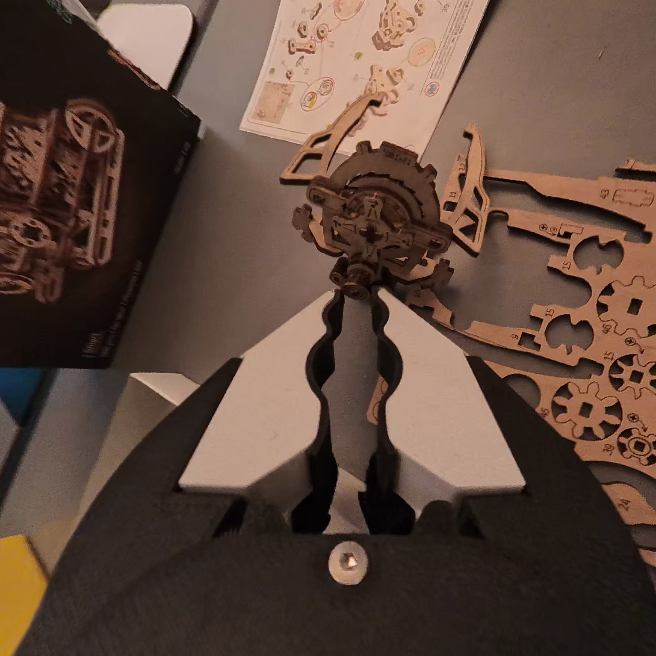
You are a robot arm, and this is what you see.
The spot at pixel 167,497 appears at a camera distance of 66 mm.
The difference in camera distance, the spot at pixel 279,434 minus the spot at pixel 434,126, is -95 mm.
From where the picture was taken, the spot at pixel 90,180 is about 223 mm away.
